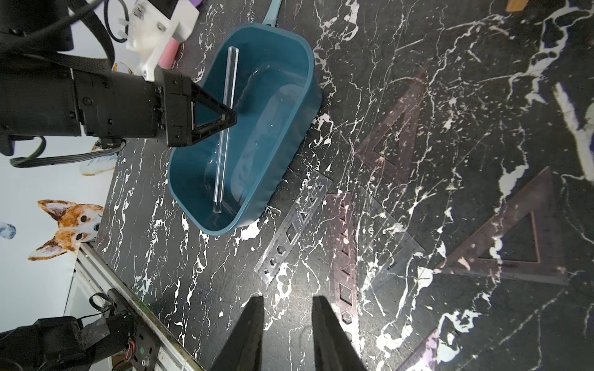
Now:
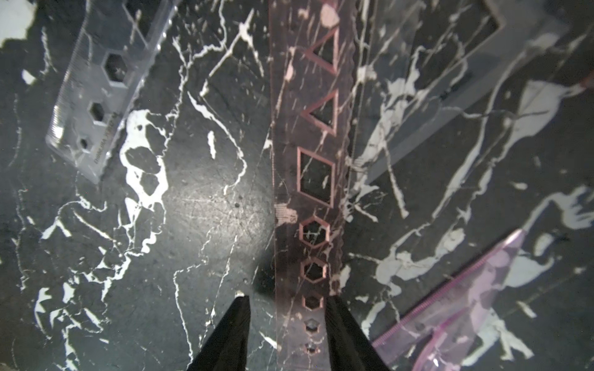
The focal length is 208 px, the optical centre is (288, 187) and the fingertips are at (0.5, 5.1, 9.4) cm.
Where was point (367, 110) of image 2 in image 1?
[362, 271]
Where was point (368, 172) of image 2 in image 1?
[366, 294]
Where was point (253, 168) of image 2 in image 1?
[322, 287]
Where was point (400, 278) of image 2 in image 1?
[388, 347]
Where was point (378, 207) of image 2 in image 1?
[372, 310]
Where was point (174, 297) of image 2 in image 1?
[288, 343]
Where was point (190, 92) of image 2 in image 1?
[302, 258]
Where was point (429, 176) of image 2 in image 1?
[390, 299]
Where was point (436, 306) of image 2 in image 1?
[408, 366]
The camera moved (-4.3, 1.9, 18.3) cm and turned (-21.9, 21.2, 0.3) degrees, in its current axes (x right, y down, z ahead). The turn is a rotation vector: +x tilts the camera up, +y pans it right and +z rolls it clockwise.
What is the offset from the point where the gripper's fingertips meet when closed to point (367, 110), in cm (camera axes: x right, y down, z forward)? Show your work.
Match in image 1: (362, 271)
Lens distortion: small
Without the rotation = (362, 271) rotated by (21.9, -21.2, -0.3) degrees = (279, 184)
Parallax in x = 279 − 367 = -88 px
Pixels from centre = 279 − 288 = -9 px
Depth = (focal length × move right − pixels from centre × move ahead) / parallax = (208 × (-4.3) − (-9) × 18.3) / (-88) = (-894.4 − (-164.7)) / (-88) = -729.7 / (-88) = 8.3 cm
Right of the camera ≈ 3.2 cm
Down from the camera ≈ -2.9 cm
Offset = (right, down, depth) − fingertips = (3.2, -2.9, 8.3) − (0.5, 5.1, 9.4) = (2.7, -8.0, -1.1) cm
Between the fingers? no
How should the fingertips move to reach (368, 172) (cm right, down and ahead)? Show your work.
Match in image 1: (366, 294)
Lens distortion: small
Without the rotation = (366, 294) rotated by (21.9, -21.2, -0.3) degrees = (282, 202)
Parallax in x = 282 − 368 = -86 px
Pixels from centre = 282 − 288 = -6 px
Depth = (focal length × move right − pixels from centre × move ahead) / parallax = (208 × (-4.3) − (-6) × 18.3) / (-86) = (-894.4 − (-109.8)) / (-86) = -784.6 / (-86) = 9.1 cm
Right of the camera = (x − centre x) × depth / focal length = (368 − 288) × 9.1 / 208 = 3.5 cm
Down from the camera = (y − centre y) × depth / focal length = (172 − 187) × 9.1 / 208 = -0.7 cm
Offset = (right, down, depth) − fingertips = (3.5, -0.7, 9.1) − (0.5, 5.1, 9.4) = (3.0, -5.8, -0.3) cm
Between the fingers? no
